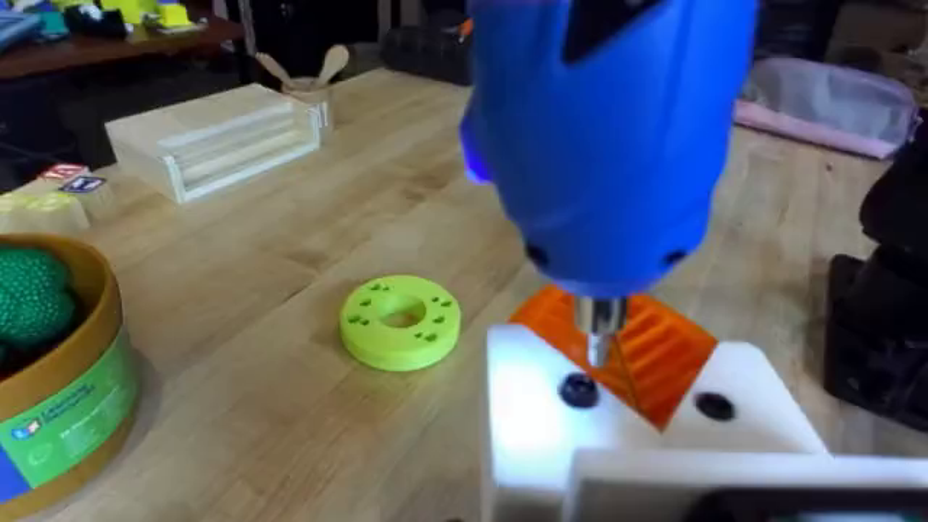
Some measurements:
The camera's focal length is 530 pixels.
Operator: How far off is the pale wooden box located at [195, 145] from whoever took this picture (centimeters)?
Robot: 55.3 cm.
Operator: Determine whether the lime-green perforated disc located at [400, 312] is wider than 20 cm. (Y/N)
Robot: N.
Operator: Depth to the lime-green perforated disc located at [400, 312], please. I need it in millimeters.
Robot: 414 mm.
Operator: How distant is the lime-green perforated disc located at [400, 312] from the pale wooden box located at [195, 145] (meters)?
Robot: 0.315 m.
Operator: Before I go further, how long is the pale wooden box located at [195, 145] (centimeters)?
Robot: 22.2 cm.
